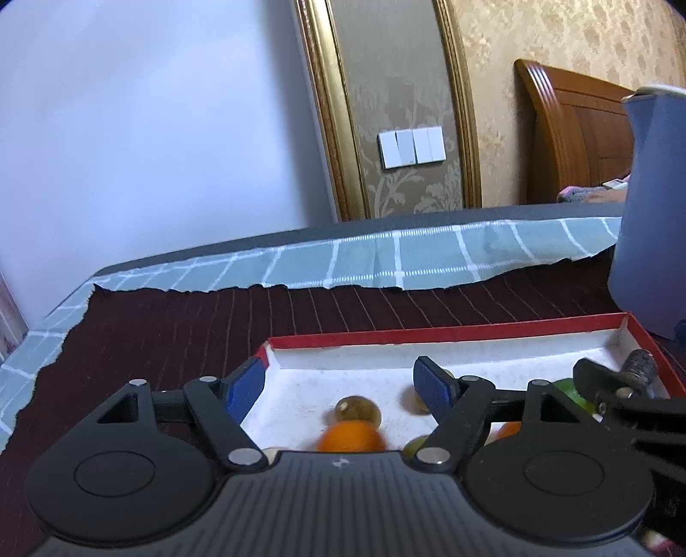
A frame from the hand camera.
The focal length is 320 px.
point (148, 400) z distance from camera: 7.8 cm
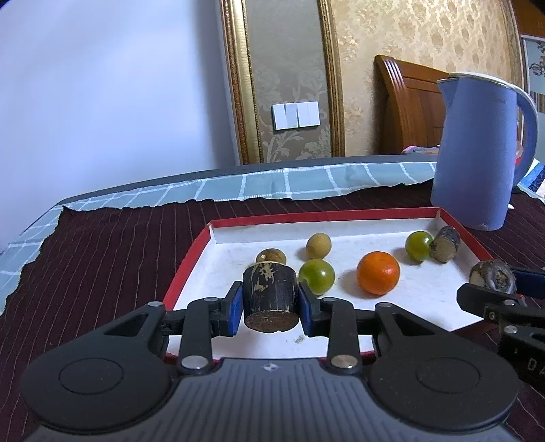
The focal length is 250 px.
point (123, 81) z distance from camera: 67.4 cm
